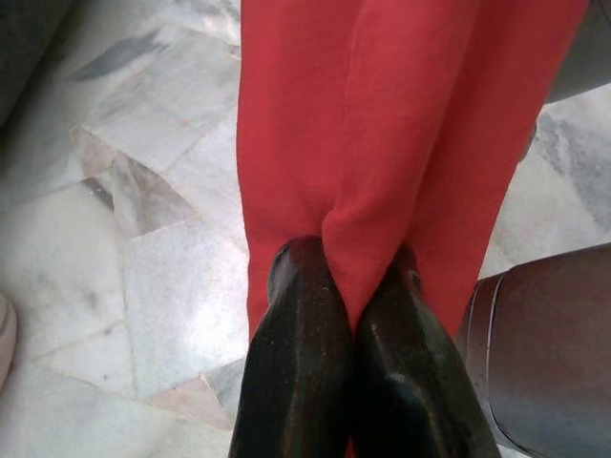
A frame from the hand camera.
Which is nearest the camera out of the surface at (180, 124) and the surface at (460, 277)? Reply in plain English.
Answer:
In this photo, of the surface at (180, 124) and the surface at (460, 277), the one closer to the camera is the surface at (460, 277).
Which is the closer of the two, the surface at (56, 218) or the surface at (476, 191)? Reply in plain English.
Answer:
Between the surface at (56, 218) and the surface at (476, 191), the lens is nearest to the surface at (476, 191).
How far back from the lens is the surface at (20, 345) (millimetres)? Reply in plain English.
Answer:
Relative to the camera, the surface at (20, 345) sits at a depth of 692 mm.
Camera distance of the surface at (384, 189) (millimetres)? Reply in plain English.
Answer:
The scene depth at the surface at (384, 189) is 59 mm.
